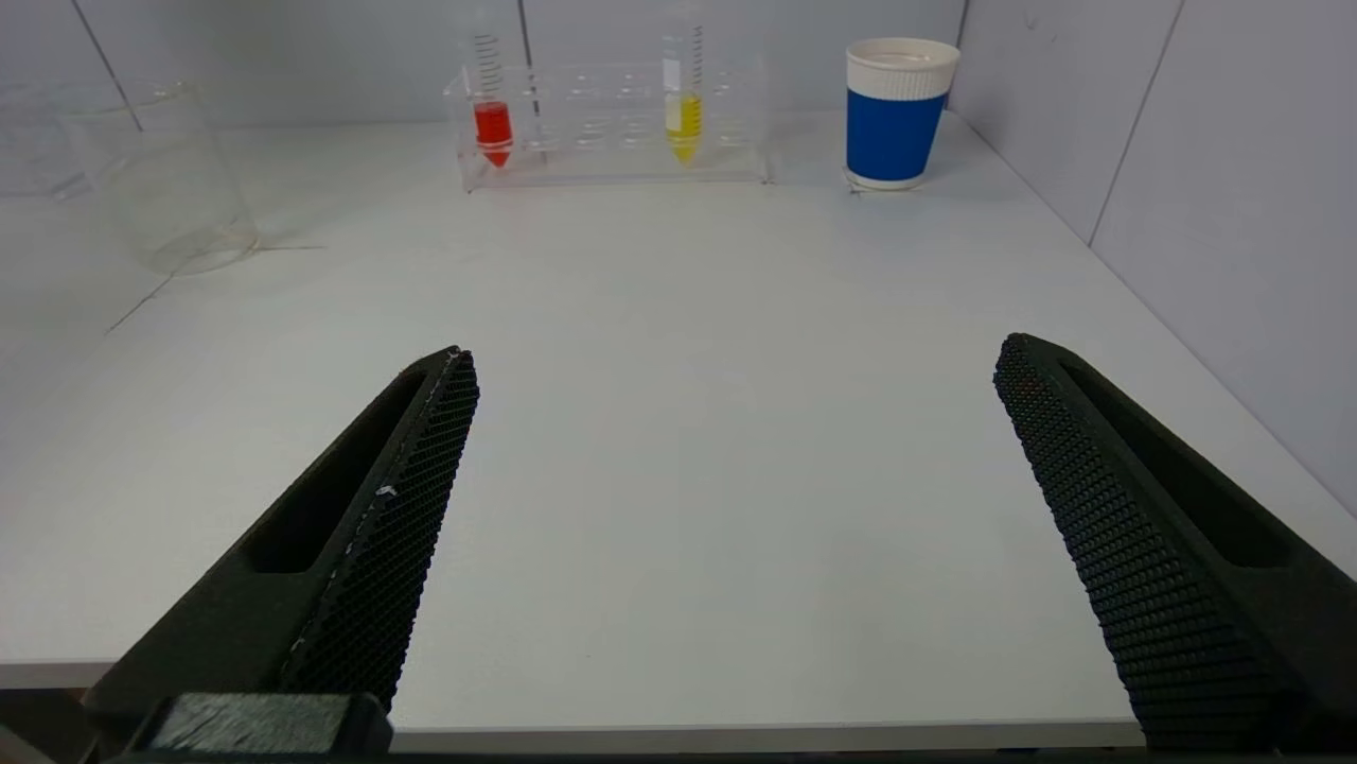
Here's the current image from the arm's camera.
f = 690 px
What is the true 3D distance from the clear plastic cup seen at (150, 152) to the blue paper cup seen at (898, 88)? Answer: About 46.3 cm
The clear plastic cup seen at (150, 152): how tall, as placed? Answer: About 10.4 cm
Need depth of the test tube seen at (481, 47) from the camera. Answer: About 49.5 cm
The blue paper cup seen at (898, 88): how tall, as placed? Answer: About 9.0 cm
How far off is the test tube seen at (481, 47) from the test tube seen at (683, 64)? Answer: About 14.6 cm
